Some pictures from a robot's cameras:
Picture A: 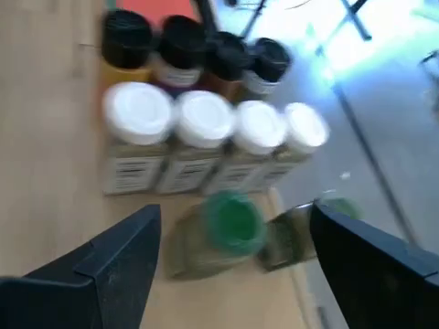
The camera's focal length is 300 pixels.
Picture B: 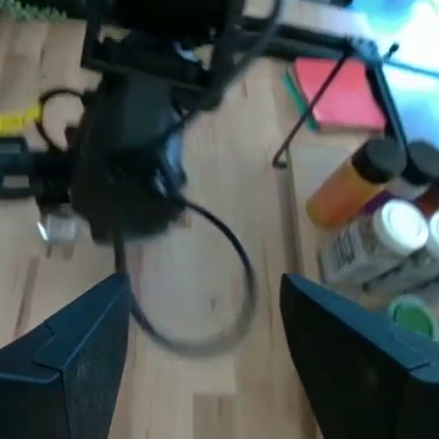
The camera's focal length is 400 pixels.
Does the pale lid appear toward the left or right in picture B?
Right.
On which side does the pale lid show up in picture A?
Left.
